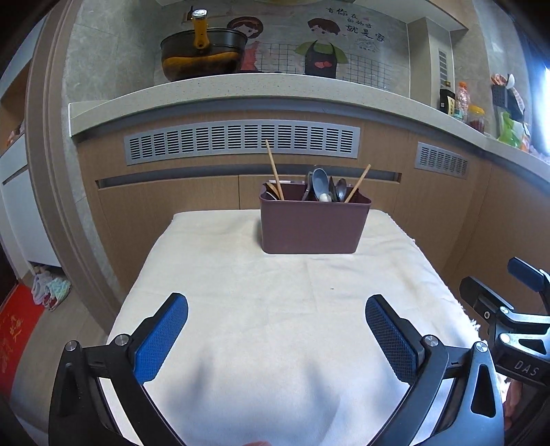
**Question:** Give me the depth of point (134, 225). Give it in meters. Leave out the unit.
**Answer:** 0.524

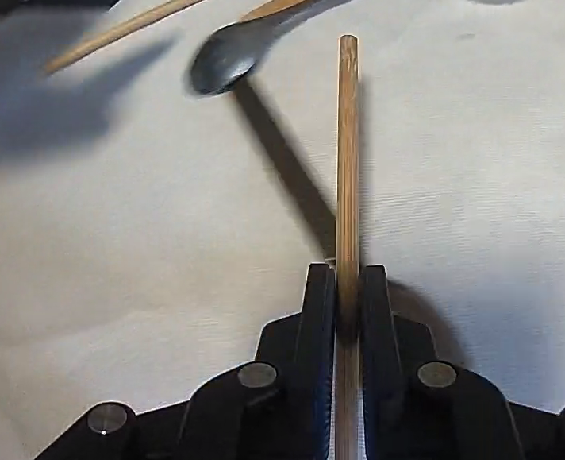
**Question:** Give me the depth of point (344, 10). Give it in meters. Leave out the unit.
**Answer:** 0.193

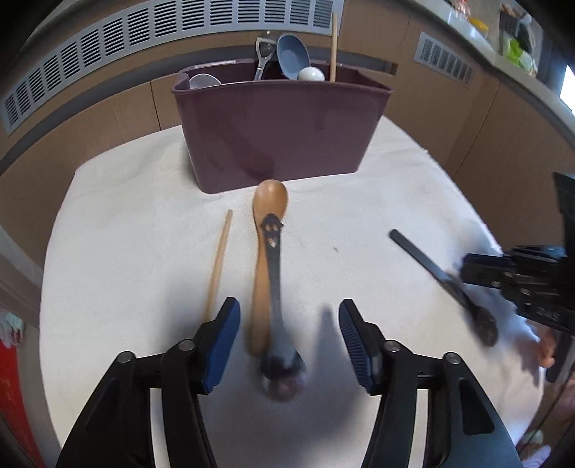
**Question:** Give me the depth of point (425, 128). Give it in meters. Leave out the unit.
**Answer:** 0.462

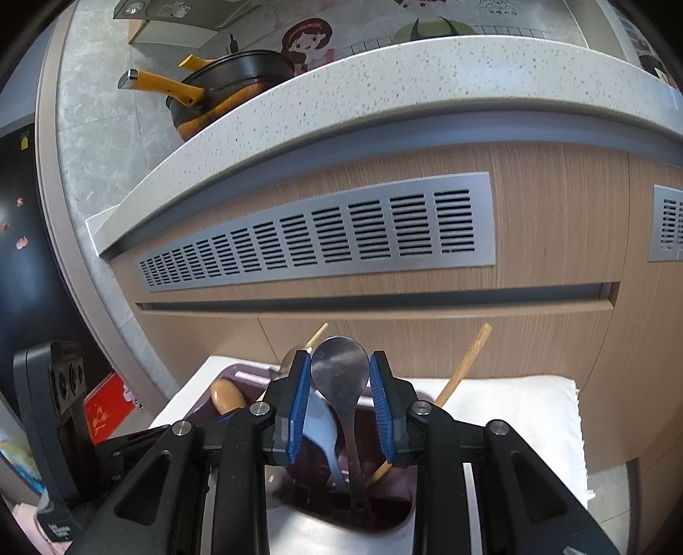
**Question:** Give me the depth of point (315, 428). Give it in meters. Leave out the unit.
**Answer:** 0.162

